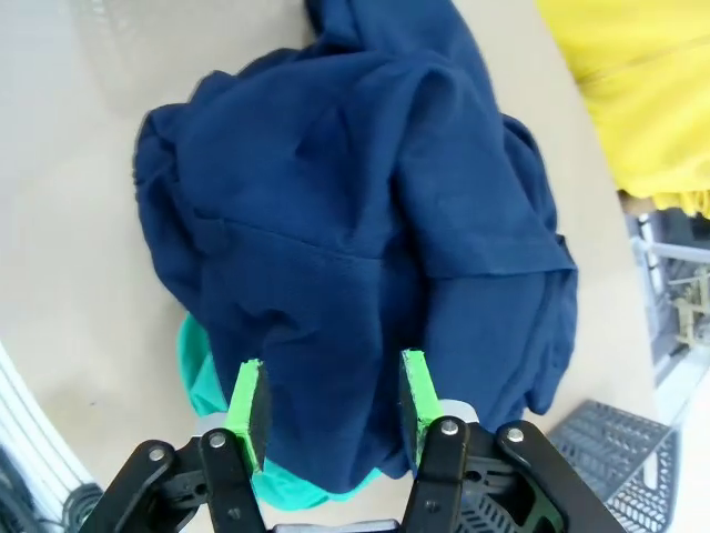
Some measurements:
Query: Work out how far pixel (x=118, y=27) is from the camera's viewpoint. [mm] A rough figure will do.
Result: 235 millimeters
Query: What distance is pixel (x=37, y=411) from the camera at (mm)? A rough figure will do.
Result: 368 millimeters
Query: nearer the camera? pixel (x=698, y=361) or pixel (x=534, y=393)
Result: Pixel (x=534, y=393)
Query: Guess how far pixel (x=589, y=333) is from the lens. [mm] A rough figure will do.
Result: 390 millimeters
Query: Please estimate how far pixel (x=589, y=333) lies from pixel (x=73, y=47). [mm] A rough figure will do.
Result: 565 millimeters
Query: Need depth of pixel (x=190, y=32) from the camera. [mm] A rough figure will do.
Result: 254 millimeters
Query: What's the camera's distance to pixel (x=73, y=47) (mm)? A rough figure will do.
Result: 226 millimeters
